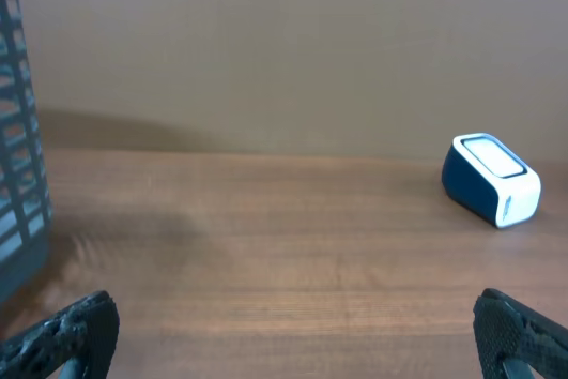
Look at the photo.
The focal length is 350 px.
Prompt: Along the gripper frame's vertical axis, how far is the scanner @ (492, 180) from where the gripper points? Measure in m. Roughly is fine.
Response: Move the gripper 0.12 m down.

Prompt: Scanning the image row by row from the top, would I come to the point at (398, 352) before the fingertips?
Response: No.

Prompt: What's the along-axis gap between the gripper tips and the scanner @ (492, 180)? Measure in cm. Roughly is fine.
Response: About 34 cm, forward only.

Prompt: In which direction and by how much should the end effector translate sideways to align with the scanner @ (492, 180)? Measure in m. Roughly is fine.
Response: About 0.25 m right, I think.

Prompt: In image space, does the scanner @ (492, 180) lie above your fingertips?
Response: Yes.

